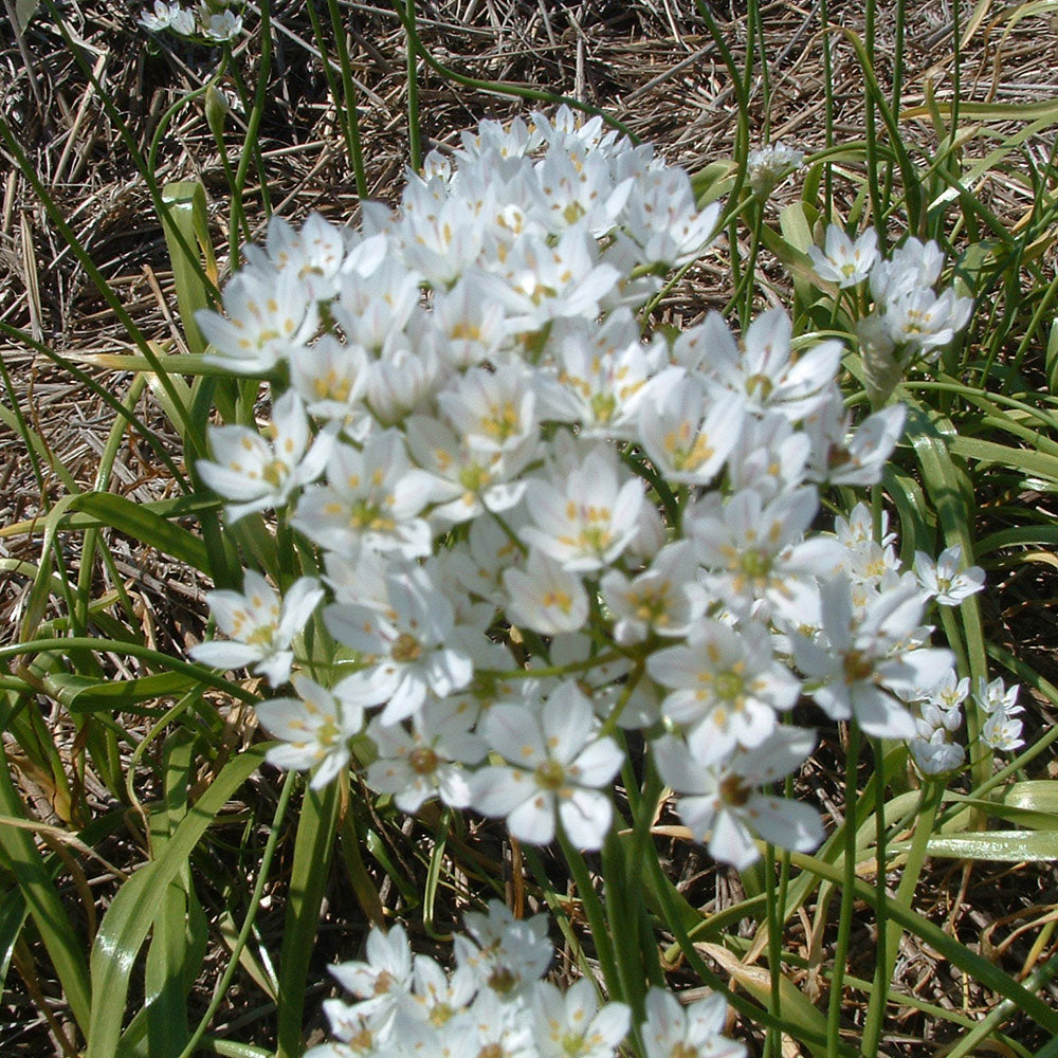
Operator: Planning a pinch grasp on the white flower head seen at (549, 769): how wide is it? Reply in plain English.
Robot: Something like 1.7 cm.
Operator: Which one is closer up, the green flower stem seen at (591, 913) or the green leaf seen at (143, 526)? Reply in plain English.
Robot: The green flower stem.
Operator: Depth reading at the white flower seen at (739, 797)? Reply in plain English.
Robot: I'd say 16.4 cm.
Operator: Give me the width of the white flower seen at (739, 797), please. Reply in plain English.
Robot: About 1.8 cm, judging by the image.
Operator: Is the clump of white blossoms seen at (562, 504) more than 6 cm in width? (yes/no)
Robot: yes
